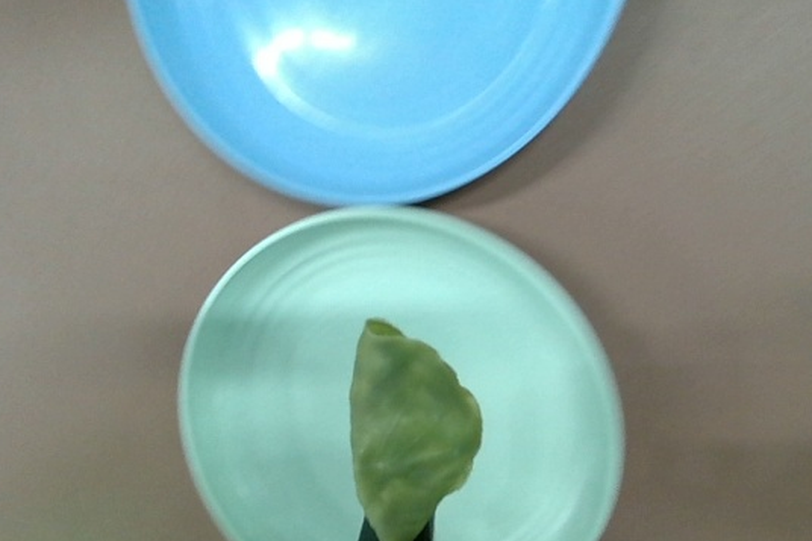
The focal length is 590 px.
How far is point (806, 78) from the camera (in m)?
0.211
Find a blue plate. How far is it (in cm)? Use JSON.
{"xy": [367, 76], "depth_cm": 24.8}
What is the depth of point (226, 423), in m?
0.283
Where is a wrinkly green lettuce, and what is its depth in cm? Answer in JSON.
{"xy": [417, 425], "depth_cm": 13.8}
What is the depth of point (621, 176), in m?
0.233
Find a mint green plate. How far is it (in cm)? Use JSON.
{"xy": [270, 353], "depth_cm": 27.9}
